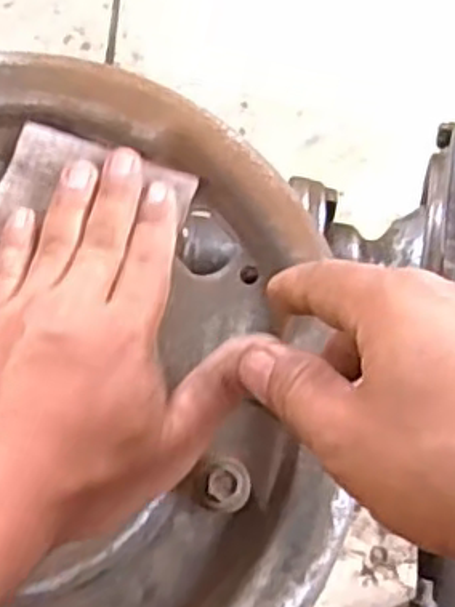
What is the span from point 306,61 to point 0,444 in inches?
24.35

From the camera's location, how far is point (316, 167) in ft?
2.665

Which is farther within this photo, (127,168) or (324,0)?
(324,0)

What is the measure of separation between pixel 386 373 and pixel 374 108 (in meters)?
0.625

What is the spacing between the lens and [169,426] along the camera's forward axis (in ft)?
1.112

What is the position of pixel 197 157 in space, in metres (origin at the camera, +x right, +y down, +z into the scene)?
(-0.013, -0.063, 0.395)

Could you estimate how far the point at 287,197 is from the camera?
1.283 feet

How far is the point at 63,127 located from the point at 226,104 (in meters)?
0.443

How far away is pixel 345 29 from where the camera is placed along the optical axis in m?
0.855

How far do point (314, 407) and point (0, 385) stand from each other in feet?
0.396

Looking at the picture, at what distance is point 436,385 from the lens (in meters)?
0.233

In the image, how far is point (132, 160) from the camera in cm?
39.5

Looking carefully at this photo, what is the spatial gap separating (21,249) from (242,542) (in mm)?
151

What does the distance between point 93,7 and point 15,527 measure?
2.126ft

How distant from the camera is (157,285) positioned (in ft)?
1.227

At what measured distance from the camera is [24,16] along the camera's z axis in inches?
32.81

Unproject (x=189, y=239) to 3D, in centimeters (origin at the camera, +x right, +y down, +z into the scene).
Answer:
(-1.8, -3.0, 43.7)

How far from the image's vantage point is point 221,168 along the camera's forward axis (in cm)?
39.4

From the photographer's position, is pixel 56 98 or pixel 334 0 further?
pixel 334 0

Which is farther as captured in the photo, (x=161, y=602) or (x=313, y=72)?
(x=313, y=72)

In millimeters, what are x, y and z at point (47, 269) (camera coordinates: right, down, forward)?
(-74, -14, 373)
